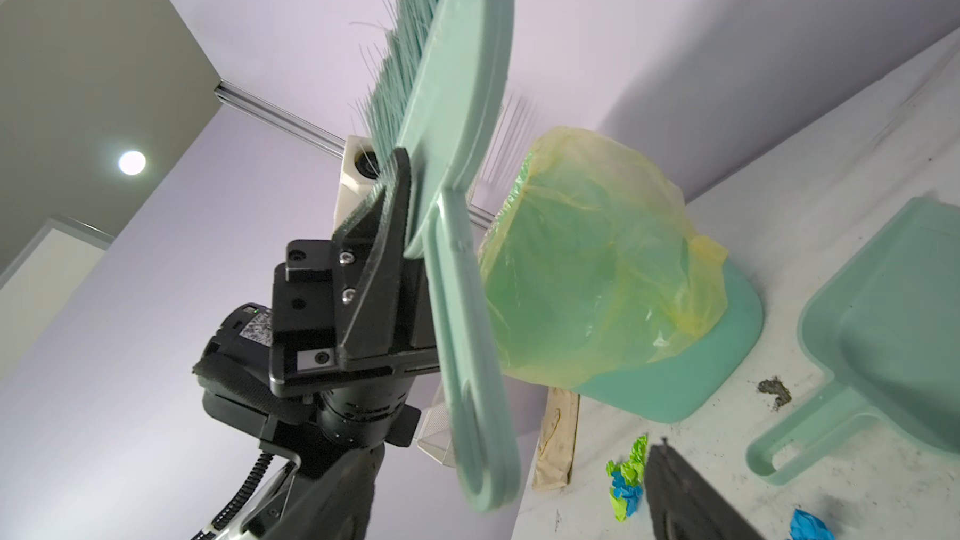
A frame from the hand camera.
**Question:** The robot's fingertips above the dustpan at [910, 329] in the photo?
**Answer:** No.

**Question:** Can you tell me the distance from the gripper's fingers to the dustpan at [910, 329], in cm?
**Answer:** Approximately 30.8 centimeters.

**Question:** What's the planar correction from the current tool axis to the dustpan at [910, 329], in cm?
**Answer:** It's 27.3 centimeters right and 5.9 centimeters down.

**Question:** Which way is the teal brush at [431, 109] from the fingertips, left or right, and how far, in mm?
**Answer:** 23 millimeters left, roughly.

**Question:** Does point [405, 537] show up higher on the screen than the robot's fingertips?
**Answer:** No.

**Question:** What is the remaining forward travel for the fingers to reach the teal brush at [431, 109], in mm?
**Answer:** About 68 millimeters along the axis.

